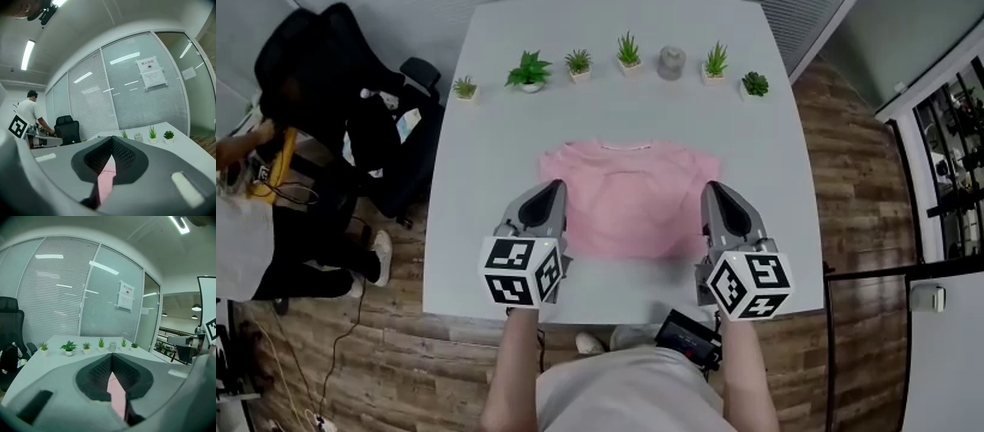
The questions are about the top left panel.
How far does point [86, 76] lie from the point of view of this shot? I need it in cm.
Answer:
121.4 cm.
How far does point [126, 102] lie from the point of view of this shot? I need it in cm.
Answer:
91.6 cm.
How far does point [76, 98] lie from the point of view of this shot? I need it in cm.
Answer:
134.9 cm.
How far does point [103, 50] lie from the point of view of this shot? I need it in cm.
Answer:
102.1 cm.
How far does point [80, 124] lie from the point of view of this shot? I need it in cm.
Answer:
134.1 cm.
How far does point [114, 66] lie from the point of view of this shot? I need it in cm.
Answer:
94.9 cm.
